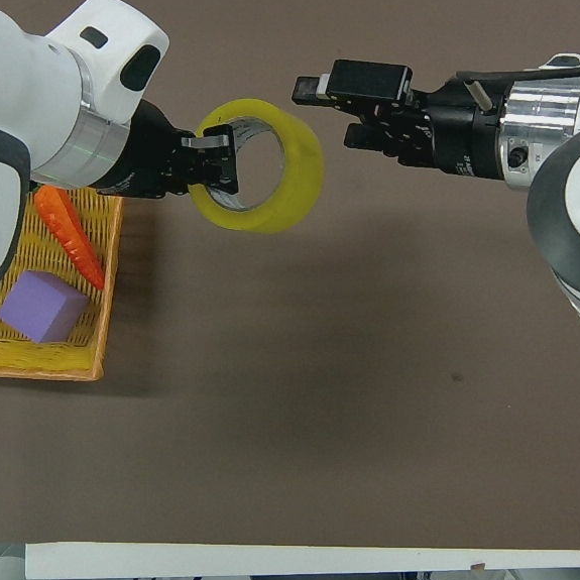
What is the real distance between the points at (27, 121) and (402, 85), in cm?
24.2
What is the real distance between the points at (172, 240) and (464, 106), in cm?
47.7
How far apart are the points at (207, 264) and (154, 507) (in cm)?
29.3
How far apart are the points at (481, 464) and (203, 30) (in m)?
0.637
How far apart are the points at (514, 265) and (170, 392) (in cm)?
44.7
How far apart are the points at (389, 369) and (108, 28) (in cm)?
54.2
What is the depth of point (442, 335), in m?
0.840
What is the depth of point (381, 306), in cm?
84.5
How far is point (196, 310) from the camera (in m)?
0.843
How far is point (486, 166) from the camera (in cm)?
48.9
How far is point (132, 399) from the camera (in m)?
0.839
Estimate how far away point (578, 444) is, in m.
0.835
